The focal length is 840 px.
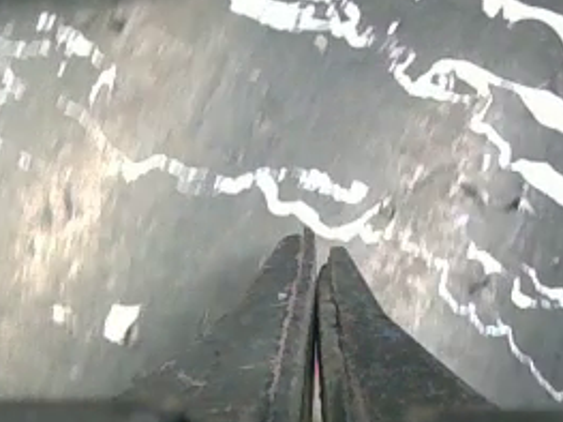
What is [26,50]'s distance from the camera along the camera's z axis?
0.543 feet

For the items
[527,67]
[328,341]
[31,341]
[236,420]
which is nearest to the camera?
[236,420]

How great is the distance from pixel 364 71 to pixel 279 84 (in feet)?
0.061

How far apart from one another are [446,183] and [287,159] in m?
0.033

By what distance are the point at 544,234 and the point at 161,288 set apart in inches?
3.13

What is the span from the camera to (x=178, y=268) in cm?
16.2

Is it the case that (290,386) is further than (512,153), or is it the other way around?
(512,153)

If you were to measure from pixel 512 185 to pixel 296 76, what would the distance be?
2.00 inches

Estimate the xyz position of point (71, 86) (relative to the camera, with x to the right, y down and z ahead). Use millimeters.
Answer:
(-41, -24, 165)

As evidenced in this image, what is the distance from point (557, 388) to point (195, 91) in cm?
9.4

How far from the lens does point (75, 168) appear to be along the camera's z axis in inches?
6.42

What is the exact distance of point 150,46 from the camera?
6.66 inches

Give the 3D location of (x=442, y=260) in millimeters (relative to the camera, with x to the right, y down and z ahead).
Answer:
(33, 10, 170)

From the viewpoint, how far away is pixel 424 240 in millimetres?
170

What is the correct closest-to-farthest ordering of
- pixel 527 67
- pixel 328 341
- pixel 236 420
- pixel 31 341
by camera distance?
1. pixel 236 420
2. pixel 328 341
3. pixel 31 341
4. pixel 527 67

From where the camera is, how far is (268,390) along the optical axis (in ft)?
0.275

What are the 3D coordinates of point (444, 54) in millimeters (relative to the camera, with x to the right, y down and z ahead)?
(35, -34, 178)

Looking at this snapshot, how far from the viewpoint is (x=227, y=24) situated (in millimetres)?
172

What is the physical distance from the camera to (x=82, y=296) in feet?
0.522

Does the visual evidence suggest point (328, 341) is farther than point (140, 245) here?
No

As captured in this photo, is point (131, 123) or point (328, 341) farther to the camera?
point (131, 123)

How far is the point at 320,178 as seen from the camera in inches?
6.67

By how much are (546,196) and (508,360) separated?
3.6cm
